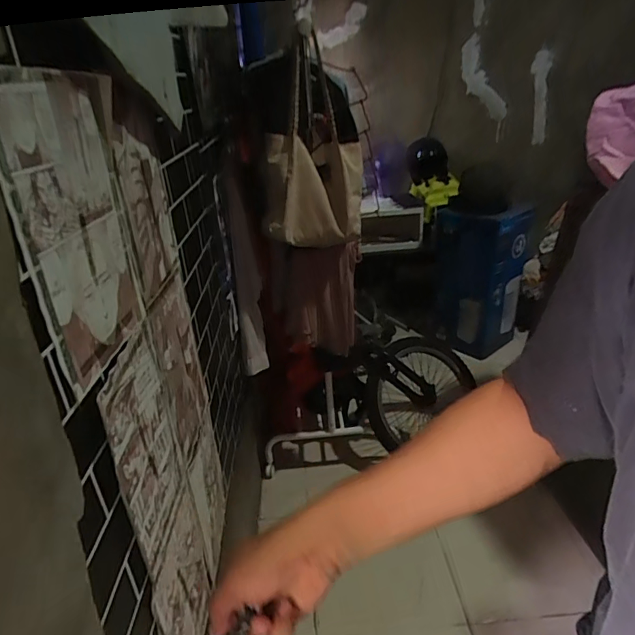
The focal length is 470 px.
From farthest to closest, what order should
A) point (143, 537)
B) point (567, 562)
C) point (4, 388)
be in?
point (567, 562) > point (143, 537) > point (4, 388)

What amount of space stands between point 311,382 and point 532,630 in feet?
3.16

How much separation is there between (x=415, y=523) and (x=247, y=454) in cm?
135.6

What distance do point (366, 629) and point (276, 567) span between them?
102.9 centimetres

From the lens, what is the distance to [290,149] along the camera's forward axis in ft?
4.01

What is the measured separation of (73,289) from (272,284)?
0.95 metres

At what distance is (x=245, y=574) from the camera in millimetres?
373

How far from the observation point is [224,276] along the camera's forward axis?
1207 mm

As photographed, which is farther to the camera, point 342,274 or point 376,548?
point 342,274

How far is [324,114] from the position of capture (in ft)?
4.01

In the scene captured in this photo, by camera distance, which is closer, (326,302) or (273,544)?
(273,544)

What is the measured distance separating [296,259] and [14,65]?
984mm

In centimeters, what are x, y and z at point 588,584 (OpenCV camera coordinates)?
(73.2, 72.1, 127.9)

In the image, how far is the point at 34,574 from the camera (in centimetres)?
37.5

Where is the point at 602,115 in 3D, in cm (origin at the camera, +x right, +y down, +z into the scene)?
(76.9, -54.5, 127.6)

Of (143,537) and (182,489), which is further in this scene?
(182,489)

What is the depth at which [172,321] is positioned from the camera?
2.459 ft

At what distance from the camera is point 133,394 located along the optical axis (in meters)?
0.59

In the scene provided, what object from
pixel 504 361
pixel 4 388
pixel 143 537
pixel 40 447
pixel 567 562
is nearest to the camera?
pixel 4 388

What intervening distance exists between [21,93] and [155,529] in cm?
52.5

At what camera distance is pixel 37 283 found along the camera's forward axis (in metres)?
0.41

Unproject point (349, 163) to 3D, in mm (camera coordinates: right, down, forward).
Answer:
(81, -390, 1202)

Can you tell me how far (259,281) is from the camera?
137.8 centimetres
